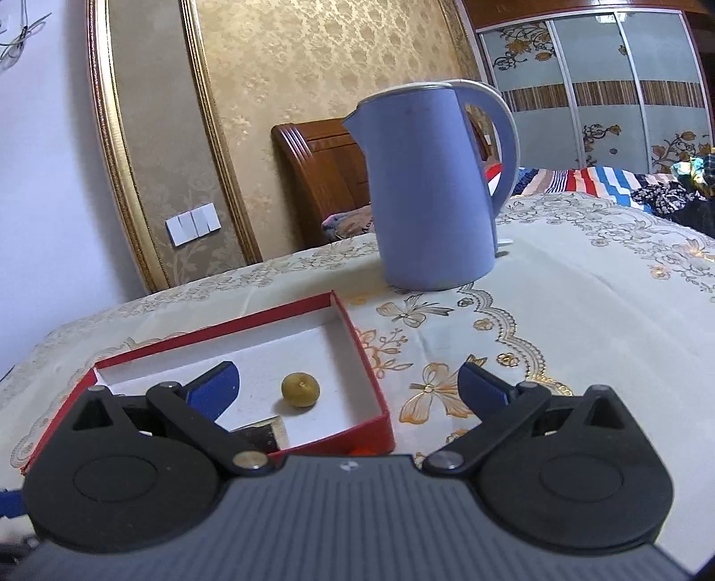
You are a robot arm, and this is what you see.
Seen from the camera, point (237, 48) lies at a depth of 41 inches.
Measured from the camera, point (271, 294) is 19 inches away.
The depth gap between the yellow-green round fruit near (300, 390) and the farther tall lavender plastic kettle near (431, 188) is 4 inches.
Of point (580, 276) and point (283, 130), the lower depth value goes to point (580, 276).
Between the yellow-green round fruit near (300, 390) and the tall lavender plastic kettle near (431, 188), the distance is 10 inches.
